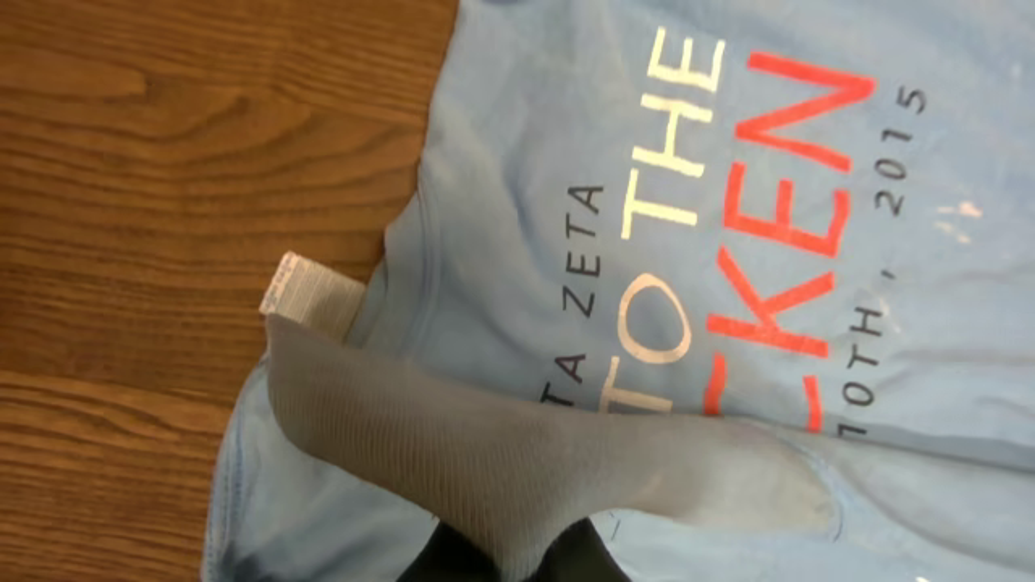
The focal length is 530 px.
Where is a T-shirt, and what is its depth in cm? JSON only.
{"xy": [709, 233], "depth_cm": 22.8}
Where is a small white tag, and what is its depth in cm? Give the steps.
Pixel: (314, 296)
Opposite edges: (273, 281), (354, 316)
Size in pixels = sqrt((354 - 273)^2 + (316 - 281)^2) = 88 px
True size: about 3.5 cm
Distance from the camera = focal length * true size / size in pixels = 530 * 3.5 / 88 = 21.1 cm
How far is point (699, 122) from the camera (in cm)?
23.1
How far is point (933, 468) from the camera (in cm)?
22.7
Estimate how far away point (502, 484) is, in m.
0.079
